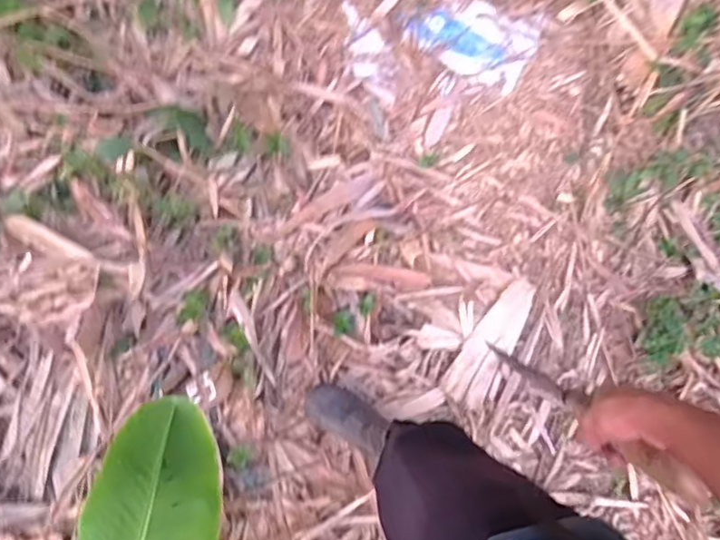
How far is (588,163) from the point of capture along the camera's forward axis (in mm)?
1546

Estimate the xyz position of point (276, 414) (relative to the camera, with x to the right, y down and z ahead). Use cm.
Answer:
(-18.3, 31.4, 131.4)

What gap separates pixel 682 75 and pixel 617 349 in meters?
0.751

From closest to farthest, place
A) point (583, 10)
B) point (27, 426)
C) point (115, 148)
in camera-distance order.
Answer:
point (27, 426), point (115, 148), point (583, 10)

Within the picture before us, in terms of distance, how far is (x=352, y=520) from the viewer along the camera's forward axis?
1.265 meters

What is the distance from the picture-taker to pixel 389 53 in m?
1.574

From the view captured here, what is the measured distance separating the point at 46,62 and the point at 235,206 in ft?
1.777

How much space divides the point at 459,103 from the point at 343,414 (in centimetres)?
83.8

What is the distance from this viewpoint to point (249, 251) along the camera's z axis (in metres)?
1.434

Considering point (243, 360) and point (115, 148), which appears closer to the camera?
point (243, 360)

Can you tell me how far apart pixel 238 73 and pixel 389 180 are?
19.03 inches

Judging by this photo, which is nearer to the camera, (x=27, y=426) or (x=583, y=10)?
(x=27, y=426)

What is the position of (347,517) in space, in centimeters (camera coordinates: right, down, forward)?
(-2.6, 51.7, 126.7)

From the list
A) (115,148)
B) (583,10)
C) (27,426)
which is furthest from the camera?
(583,10)

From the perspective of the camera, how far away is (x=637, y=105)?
1.555m

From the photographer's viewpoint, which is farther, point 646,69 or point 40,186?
point 646,69

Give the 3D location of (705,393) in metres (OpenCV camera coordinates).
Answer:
(0.779, 0.279, 1.393)

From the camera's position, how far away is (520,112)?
5.195ft

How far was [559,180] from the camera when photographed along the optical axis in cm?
154.8

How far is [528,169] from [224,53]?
836 millimetres

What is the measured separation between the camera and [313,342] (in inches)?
53.84

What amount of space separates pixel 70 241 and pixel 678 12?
162.7 cm

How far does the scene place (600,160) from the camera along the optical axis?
153.6 cm
